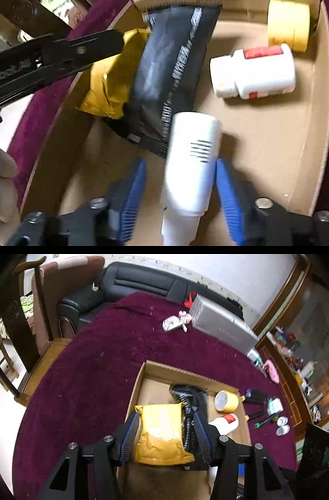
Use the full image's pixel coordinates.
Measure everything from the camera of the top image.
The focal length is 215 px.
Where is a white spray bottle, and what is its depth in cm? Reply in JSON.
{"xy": [190, 163], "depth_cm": 11.4}
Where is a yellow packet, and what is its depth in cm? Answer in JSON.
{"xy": [110, 83], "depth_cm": 15.0}
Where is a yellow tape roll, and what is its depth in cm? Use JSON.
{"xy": [289, 24], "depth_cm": 12.9}
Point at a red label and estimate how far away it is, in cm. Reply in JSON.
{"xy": [263, 52], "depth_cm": 12.5}
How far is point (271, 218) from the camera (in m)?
0.068
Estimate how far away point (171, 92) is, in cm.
14.5
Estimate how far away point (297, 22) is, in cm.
12.6
